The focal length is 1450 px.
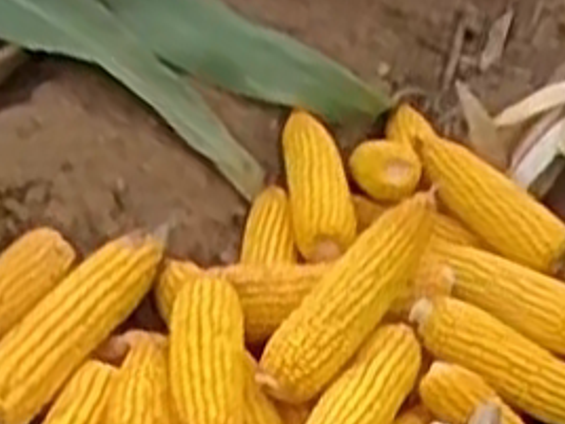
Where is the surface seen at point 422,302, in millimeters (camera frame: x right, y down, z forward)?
(113, 73, 1170)

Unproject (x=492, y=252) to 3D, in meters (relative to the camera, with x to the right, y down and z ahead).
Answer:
(0.175, 0.033, 1.210)

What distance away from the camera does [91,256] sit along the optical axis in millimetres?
1190

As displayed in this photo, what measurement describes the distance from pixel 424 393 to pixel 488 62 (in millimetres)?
484

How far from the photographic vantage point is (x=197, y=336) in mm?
1082

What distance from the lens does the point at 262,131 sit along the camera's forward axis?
134.3 centimetres

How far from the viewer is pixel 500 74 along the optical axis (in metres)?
1.50

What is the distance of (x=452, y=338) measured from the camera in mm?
1158

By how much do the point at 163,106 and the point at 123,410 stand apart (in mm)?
329

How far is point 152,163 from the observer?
1257 millimetres

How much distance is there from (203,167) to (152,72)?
0.09 m

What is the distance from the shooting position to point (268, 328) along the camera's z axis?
44.98 inches

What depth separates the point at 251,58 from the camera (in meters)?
1.33

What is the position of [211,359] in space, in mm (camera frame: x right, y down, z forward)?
(-52, 108, 1063)

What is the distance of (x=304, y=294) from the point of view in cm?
113.5
